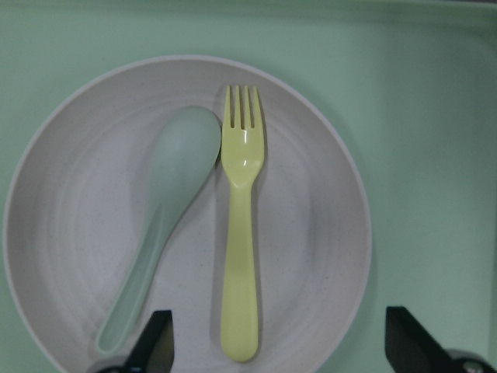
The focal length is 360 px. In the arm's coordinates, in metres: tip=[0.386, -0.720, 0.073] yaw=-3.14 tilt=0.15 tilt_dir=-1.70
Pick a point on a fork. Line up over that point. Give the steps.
Fork: at (242, 140)
Going straight down, the gripper lands at: (268, 286)
Error right in the picture ≈ -0.014 m
Error up in the picture ≈ 0.088 m
Picture right, in the arm's axes = (cos(yaw), sin(yaw)) = (cos(-3.14), sin(-3.14)) = (-1.000, -0.002)
Picture up, in the arm's axes = (-sin(yaw), cos(yaw)) = (0.002, -1.000)
Move = error right × picture right + error up × picture up = -0.014 × (-1.000, -0.002) + 0.088 × (0.002, -1.000) = (0.014, -0.088) m
Goal = tip + move = (0.386, -0.720) + (0.014, -0.088) = (0.400, -0.808) m
Distance to move = √(0.014² + (-0.088)²) = 0.089 m
Lined up before the move (within 0.02 m)? 0.089 ≥ 0.02, so no
